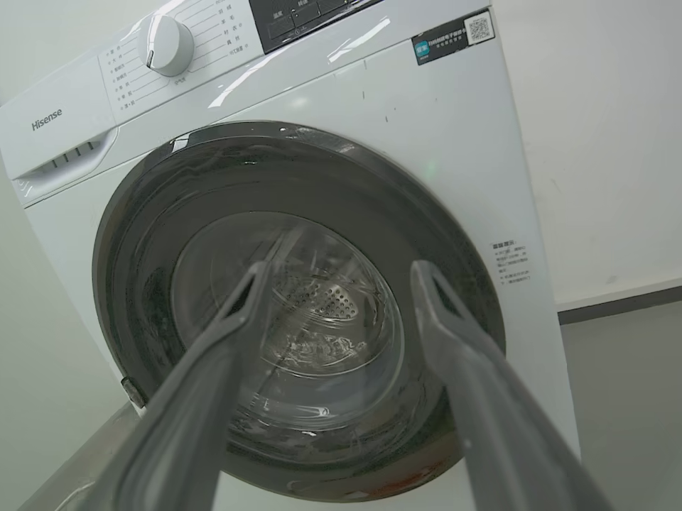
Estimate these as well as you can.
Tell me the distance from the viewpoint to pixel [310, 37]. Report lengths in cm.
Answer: Pixel [310, 37] sits about 34.4 centimetres away.
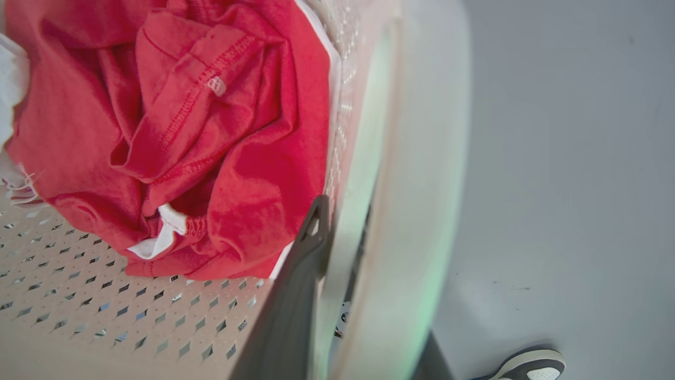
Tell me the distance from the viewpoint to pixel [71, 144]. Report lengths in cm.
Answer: Pixel [71, 144] sits about 16.0 centimetres away.
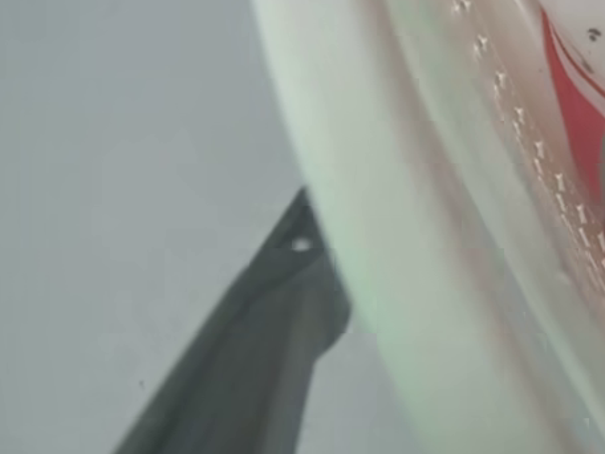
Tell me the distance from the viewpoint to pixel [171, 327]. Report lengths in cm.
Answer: Pixel [171, 327] sits about 27.6 centimetres away.
